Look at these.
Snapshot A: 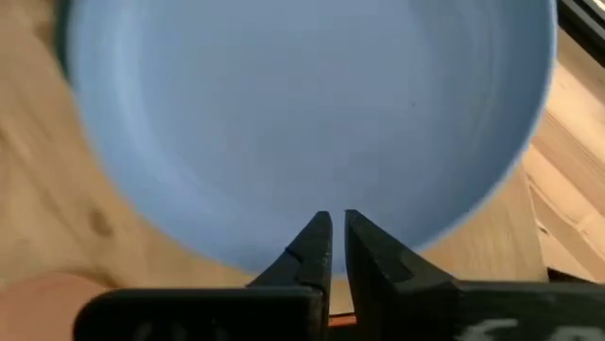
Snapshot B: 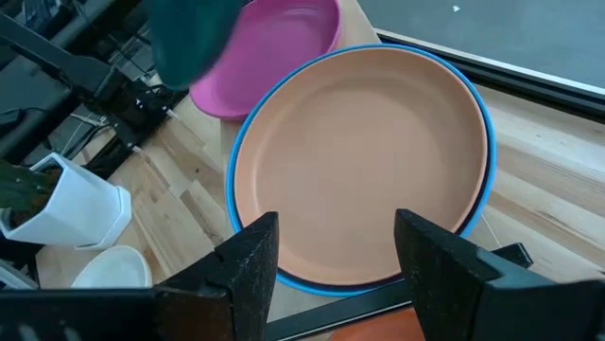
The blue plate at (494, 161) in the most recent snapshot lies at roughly 18 centimetres from the camera.
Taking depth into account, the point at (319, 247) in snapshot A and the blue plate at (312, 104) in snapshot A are 10 centimetres apart.
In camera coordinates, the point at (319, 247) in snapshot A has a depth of 7 centimetres.
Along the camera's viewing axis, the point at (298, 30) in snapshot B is 36 centimetres out.
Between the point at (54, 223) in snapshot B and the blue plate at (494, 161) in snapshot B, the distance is 58 centimetres.
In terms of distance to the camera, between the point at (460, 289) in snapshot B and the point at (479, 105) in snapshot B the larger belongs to the point at (479, 105) in snapshot B.
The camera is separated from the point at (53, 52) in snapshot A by 33 centimetres.
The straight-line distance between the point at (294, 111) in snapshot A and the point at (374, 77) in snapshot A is 5 centimetres.
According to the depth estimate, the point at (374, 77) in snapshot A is 16 centimetres from the camera.
